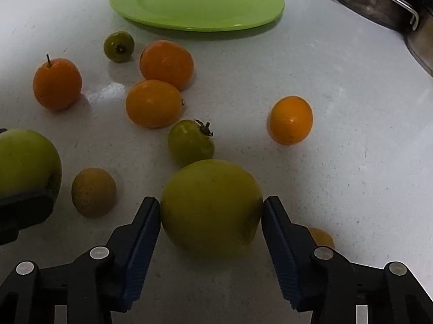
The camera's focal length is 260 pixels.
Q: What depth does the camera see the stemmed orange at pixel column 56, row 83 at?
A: Maybe 16.6 centimeters.
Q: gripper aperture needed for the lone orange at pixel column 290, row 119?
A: Close to 3.2 centimeters.
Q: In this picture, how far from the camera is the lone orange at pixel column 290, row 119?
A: The camera is 16.8 centimeters from the lone orange at pixel column 290, row 119.
